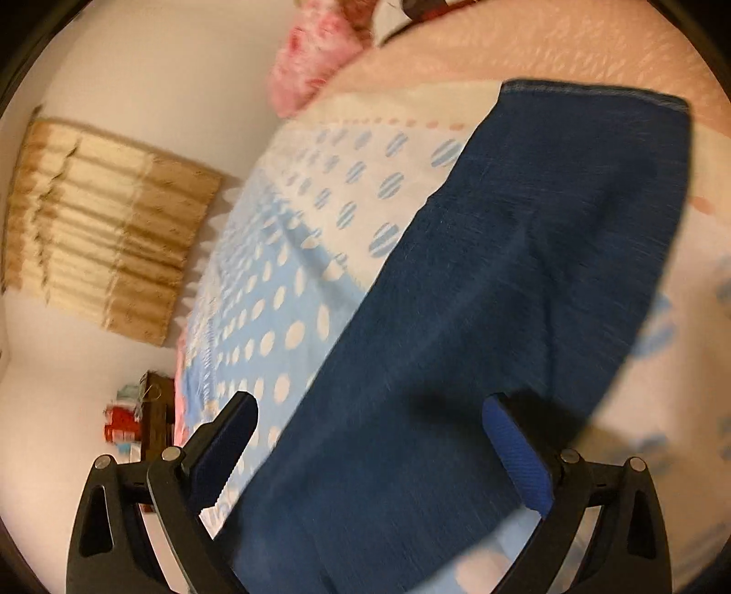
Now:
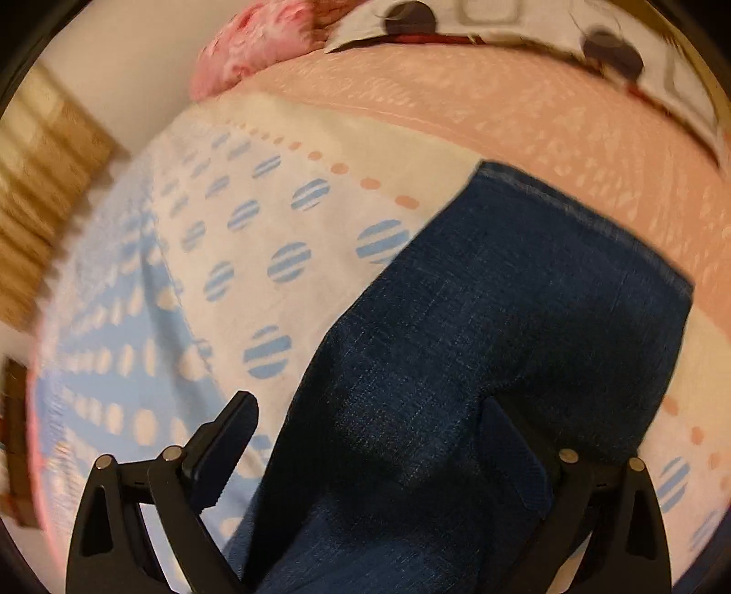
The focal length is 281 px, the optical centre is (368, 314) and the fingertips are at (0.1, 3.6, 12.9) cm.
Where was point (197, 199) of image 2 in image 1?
[318, 177]
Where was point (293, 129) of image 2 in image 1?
[373, 110]
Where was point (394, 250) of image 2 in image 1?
[454, 156]
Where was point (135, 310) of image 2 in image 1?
[283, 260]
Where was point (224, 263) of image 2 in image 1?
[348, 204]
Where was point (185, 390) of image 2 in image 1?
[328, 288]
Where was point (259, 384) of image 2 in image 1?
[379, 259]
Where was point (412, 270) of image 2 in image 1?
[466, 161]
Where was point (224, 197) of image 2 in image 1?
[338, 167]
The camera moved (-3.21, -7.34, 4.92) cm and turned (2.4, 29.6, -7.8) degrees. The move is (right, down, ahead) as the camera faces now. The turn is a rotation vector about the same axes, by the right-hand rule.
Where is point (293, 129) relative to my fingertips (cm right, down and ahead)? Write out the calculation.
Match in image 1: (373, 110)
Lens distortion: too large to triangulate
Depth by eye ≈ 22.2 cm
Right of the camera ≈ -7.3 cm
Down from the camera ≈ -17.9 cm
Offset = (right, down, depth) − fingertips = (-7.3, -17.9, 22.2) − (0.1, 3.6, 12.9) = (-7.4, -21.5, 9.3) cm
Between the fingers? no
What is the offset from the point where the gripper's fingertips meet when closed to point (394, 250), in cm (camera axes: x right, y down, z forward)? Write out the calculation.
Match in image 1: (454, 156)
Lens distortion: too large to triangulate
Depth by eye ≈ 14.6 cm
Right of the camera = (x − centre x) × depth ÷ focal length = (394 − 368) × 14.6 ÷ 281 = 1.4 cm
Down from the camera = (y − centre y) × depth ÷ focal length = (250 − 314) × 14.6 ÷ 281 = -3.3 cm
Offset = (right, down, depth) − fingertips = (1.4, -3.3, 14.6) − (0.1, 3.6, 12.9) = (1.3, -6.9, 1.7) cm
Between the fingers? no
